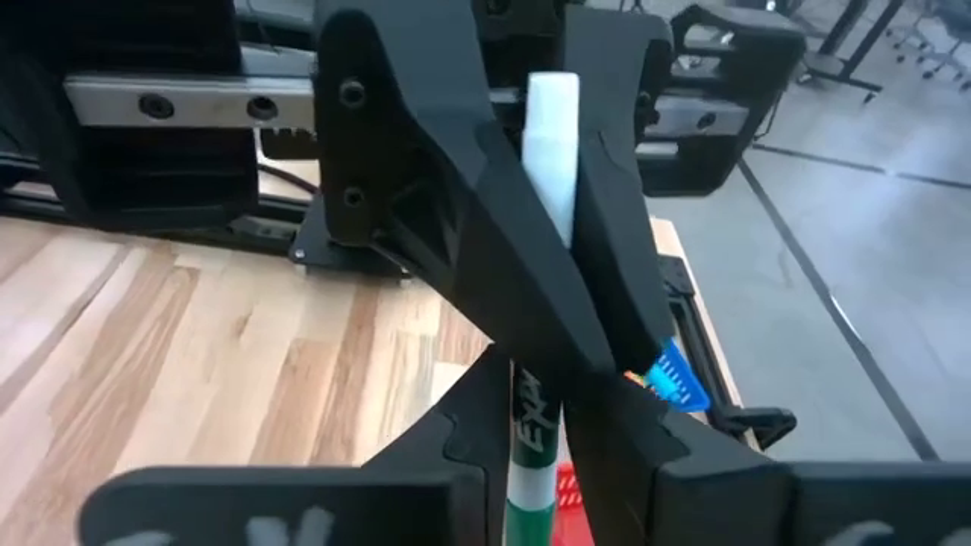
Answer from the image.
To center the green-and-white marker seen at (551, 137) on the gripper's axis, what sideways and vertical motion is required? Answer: 0.1 inches right, 1.9 inches up.
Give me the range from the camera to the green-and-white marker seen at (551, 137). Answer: 3.5 inches.
